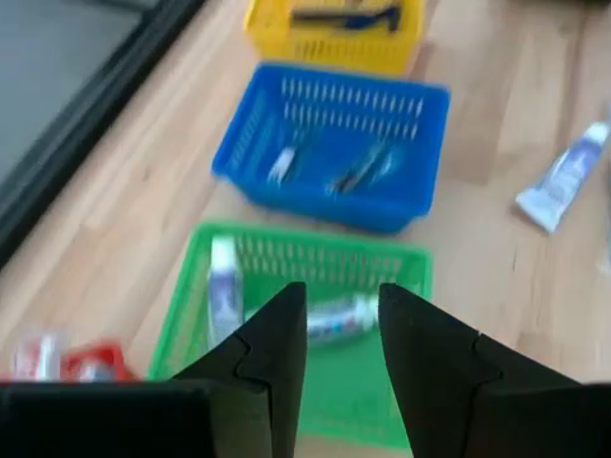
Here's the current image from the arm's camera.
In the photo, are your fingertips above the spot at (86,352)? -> Yes
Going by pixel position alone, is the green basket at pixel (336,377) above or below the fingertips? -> Below
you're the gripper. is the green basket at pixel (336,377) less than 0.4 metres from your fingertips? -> Yes
